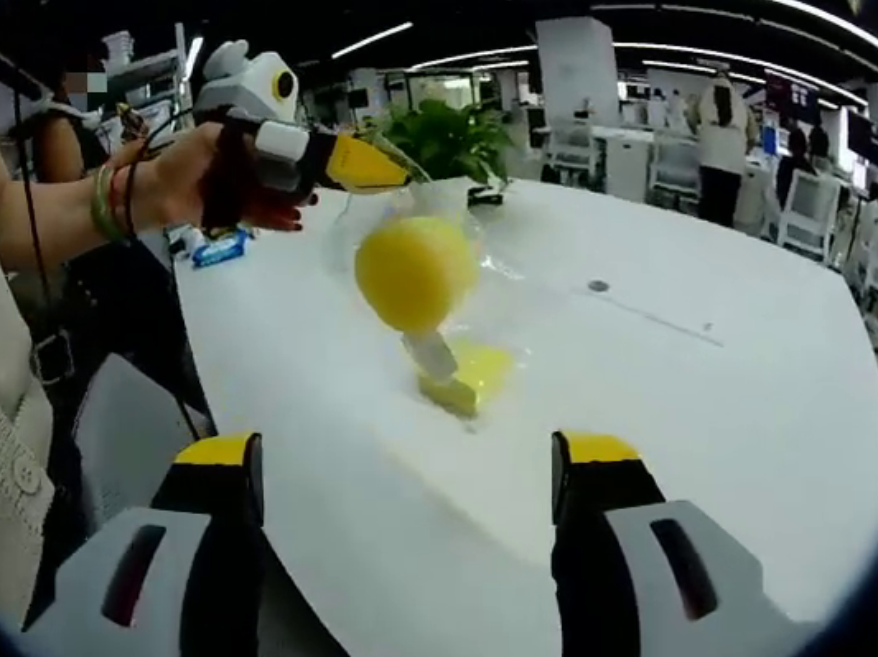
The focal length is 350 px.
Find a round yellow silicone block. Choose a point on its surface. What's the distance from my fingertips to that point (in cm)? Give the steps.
Where the fingertips would meet: pixel (434, 426), depth ≈ 12.8 cm
Round yellow silicone block: pixel (415, 264), depth ≈ 21.6 cm
Forward = object depth - fingertip depth = 21.6 - 12.8 = 8.8 cm
Right of the fingertips ≈ -0.5 cm
Down from the fingertips ≈ -6.8 cm
Distance = √(forward² + right² + down²) = √(8.8² + (-0.5)² + (-6.8)²) = 11.1 cm
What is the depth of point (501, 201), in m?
0.986
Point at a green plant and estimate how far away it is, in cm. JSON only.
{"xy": [457, 142], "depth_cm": 75.0}
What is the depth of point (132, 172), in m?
0.204
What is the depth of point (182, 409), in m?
0.359
